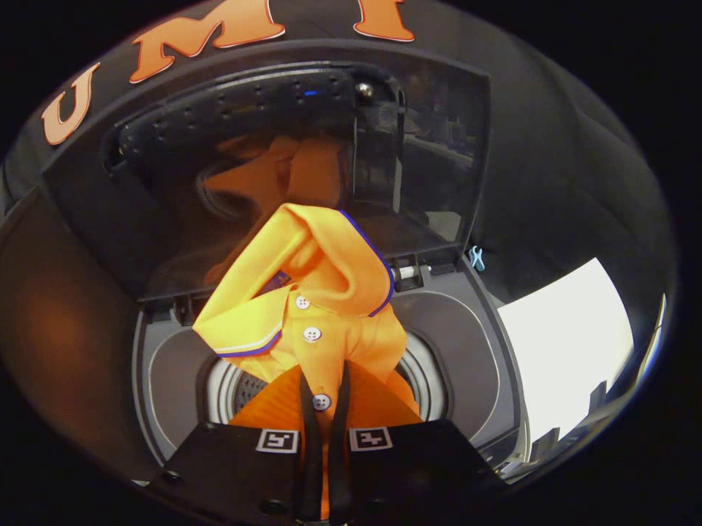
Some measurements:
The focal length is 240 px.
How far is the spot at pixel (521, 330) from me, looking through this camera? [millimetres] 249
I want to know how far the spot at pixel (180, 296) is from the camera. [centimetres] 21.5
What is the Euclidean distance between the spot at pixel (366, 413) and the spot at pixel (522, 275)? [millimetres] 1213
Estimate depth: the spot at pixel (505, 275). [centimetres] 101.1
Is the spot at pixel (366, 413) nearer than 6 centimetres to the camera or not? no
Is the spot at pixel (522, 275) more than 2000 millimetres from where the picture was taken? no
